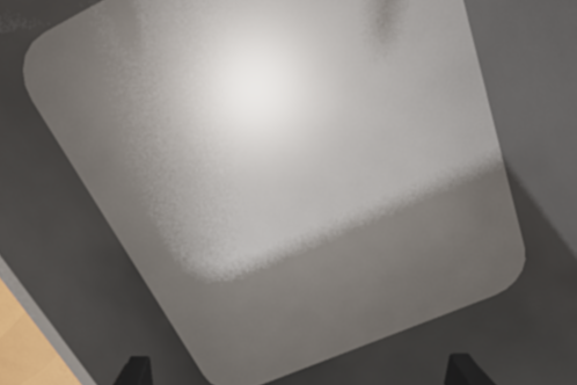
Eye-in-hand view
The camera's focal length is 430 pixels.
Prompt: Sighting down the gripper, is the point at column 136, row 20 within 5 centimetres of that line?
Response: No.

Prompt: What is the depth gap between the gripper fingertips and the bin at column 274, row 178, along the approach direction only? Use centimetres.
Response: 8.4

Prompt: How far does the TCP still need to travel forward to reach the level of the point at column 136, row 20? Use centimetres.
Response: 8.4

